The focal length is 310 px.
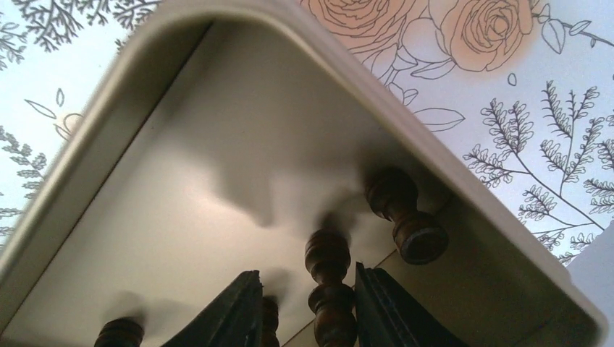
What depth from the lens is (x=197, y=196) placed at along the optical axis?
0.102 m

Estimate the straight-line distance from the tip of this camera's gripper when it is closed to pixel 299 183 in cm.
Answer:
3.3

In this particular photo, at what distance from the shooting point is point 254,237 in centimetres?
11.2

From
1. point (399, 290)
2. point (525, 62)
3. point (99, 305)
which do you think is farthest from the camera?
point (99, 305)

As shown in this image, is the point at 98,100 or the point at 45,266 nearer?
the point at 98,100

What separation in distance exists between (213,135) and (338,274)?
6.0 centimetres

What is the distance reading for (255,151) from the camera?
0.315 feet

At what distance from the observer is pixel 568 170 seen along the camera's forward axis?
0.392 feet

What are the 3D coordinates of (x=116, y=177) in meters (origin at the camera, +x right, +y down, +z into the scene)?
(-0.060, 0.000, 0.096)

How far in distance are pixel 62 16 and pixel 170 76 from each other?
0.028 m

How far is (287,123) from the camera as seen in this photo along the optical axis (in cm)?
9.3

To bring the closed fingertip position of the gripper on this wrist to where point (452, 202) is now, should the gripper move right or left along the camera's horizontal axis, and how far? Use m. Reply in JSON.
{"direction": "right", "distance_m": 0.049}

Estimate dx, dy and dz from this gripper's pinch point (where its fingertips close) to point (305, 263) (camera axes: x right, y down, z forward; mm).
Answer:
(-3, -3, 14)

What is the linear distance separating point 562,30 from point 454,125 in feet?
0.133

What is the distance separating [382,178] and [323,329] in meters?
0.049

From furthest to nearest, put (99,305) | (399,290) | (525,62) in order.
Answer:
1. (99,305)
2. (525,62)
3. (399,290)

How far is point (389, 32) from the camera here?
0.088 m

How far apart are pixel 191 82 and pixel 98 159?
0.122ft

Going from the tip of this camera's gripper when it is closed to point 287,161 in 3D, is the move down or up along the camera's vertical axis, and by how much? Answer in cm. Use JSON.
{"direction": "up", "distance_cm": 3.9}

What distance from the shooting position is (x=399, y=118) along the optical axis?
0.097 m

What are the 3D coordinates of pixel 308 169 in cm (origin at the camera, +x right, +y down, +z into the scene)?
(0.0, -0.2, 10.0)

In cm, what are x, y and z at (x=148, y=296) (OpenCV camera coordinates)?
(-6.3, 4.7, 12.1)

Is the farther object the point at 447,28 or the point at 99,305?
the point at 99,305

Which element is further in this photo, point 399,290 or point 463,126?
point 463,126

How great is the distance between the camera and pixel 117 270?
0.113 metres

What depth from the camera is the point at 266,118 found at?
9.2 centimetres

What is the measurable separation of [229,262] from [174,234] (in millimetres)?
23
